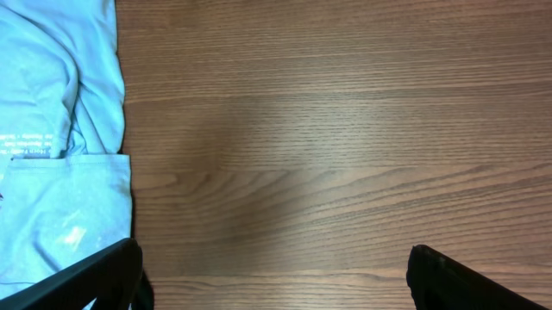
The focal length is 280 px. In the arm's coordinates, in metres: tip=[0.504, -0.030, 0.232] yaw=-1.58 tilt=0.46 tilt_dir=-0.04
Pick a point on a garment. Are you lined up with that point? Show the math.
Garment: pixel (65, 205)
Spot straight below the gripper: (272, 185)
Gap right in the image ≈ -0.224 m
Gap up in the image ≈ -0.022 m
Image right, in the arm's axes = (cos(yaw), sin(yaw)) = (cos(-1.58), sin(-1.58)) = (-0.009, -1.000)
Image up, in the arm's axes = (-sin(yaw), cos(yaw)) = (1.000, -0.009)
Move = gap right × image right + gap up × image up = -0.224 × (-0.009, -1.000) + (-0.022) × (1.000, -0.009) = (-0.020, 0.224) m
New position = tip + move = (0.504, -0.030) + (-0.020, 0.224) = (0.484, 0.194) m
Length of the move = √((-0.020)² + 0.224²) = 0.225 m
Lined up (within 0.02 m)? 0.225 ≥ 0.02, so no
